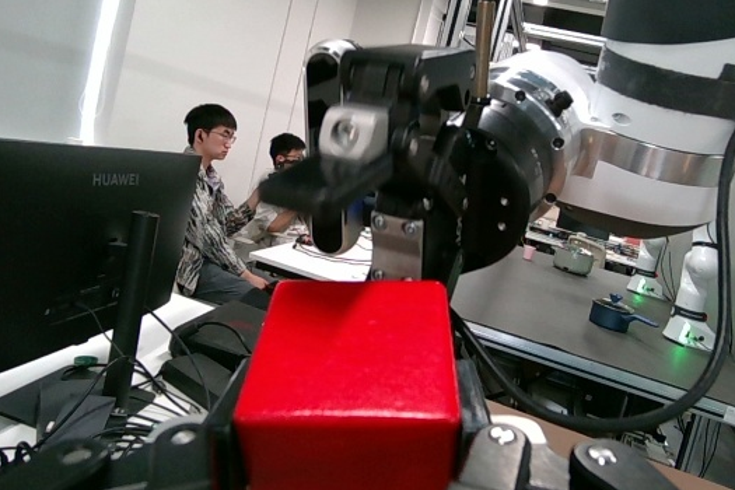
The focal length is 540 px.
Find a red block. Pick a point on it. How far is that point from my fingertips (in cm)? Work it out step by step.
Where the fingertips would meet: at (356, 387), depth ≈ 16.4 cm
Red block: at (347, 415), depth ≈ 11.6 cm
Ahead = object depth - fingertip depth = 11.6 - 16.4 = -4.8 cm
Right of the fingertips ≈ 0.1 cm
Down from the fingertips ≈ -1.2 cm
Straight-line distance = sqrt(ahead^2 + right^2 + down^2) = sqrt((-4.8)^2 + 0.1^2 + (-1.2)^2) = 4.9 cm
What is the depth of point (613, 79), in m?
0.28
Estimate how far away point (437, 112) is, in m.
0.21
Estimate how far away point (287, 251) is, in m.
2.35
